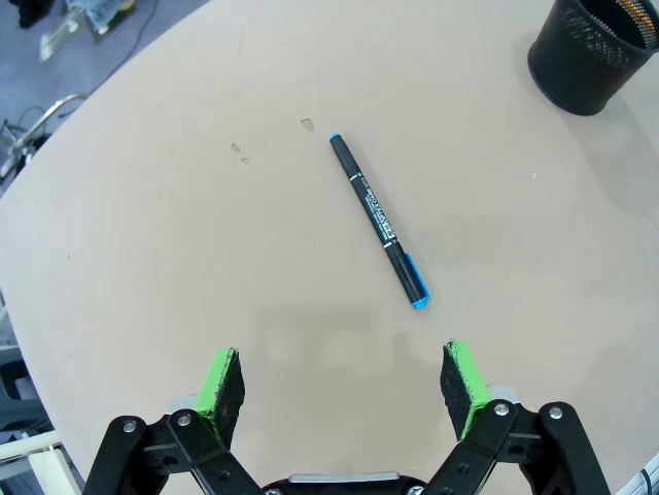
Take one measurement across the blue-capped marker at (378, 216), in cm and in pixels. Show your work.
True span: about 13.1 cm
Edge pixels: (337, 134), (424, 306)
Apparent span = sqrt((424 - 337)^2 + (306 - 134)^2) = 193 px
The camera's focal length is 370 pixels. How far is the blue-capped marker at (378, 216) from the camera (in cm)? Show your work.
Distance from the camera = focal length * true span / apparent span = 370 * 13.1 / 193 = 25.1 cm
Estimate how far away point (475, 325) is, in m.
0.233
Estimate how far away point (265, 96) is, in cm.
27.3
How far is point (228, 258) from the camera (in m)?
0.263
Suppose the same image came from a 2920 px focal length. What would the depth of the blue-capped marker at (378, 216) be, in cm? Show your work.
Distance from the camera = focal length * true span / apparent span = 2920 * 13.1 / 193 = 198.2 cm
